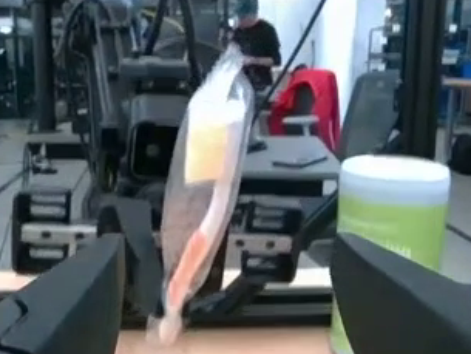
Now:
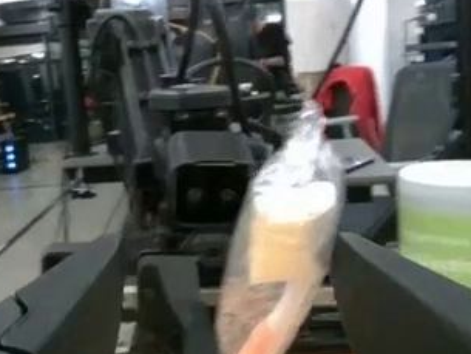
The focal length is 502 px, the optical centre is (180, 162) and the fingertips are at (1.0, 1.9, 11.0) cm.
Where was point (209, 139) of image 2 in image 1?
[168, 102]
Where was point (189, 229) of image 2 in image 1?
[145, 181]
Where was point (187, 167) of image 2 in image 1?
[147, 125]
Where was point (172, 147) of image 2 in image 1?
[134, 107]
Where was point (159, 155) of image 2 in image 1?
[124, 116]
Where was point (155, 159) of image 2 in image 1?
[120, 124]
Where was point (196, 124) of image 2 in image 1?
[159, 91]
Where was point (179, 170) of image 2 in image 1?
[140, 126]
